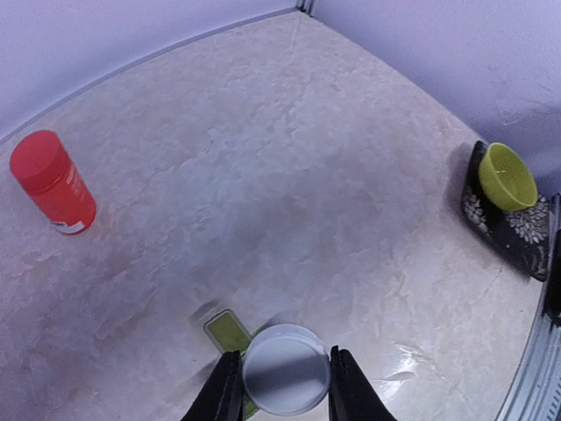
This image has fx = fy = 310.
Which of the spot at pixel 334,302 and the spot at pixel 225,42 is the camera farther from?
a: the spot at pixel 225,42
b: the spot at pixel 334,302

a

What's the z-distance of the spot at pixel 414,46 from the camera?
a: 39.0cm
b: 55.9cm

b

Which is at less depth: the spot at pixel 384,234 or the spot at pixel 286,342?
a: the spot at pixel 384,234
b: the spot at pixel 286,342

b

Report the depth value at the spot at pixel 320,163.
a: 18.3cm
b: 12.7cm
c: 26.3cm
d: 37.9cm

d

